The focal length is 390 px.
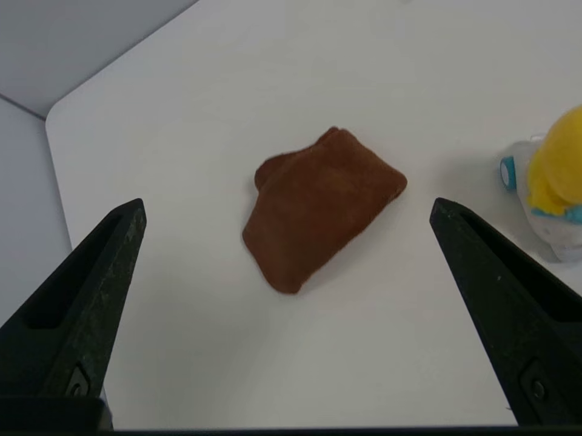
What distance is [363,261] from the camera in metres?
0.338

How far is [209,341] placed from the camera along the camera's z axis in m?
0.362

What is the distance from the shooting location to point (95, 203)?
1.463 ft

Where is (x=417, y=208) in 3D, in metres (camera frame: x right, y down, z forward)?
(0.105, -0.008, 0.336)

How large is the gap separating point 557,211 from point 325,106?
0.212 meters

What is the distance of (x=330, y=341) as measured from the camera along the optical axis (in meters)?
0.330

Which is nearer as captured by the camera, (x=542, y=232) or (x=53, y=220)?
(x=542, y=232)

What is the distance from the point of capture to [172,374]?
365 mm

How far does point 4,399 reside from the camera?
54 mm

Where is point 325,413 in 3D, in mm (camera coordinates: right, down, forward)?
(27, 158, 317)

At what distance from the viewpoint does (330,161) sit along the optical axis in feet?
1.032

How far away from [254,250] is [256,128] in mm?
132

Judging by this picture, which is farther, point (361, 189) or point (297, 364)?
point (297, 364)

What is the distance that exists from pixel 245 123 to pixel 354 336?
236 millimetres

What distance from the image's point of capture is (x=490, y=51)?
1.148ft

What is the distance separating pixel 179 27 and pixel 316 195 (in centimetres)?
32.1

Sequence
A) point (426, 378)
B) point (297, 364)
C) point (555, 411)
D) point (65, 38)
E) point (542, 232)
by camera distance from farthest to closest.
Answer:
point (65, 38) > point (297, 364) > point (426, 378) > point (542, 232) > point (555, 411)

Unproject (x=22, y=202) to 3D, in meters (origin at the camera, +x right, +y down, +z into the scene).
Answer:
(-0.299, -0.017, 0.410)

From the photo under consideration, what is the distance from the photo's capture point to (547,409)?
80 millimetres

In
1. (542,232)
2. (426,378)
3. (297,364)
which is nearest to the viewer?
(542,232)

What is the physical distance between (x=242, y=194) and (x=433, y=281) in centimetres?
19.1

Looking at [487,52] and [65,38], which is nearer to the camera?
[487,52]

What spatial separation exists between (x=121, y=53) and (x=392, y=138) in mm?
364
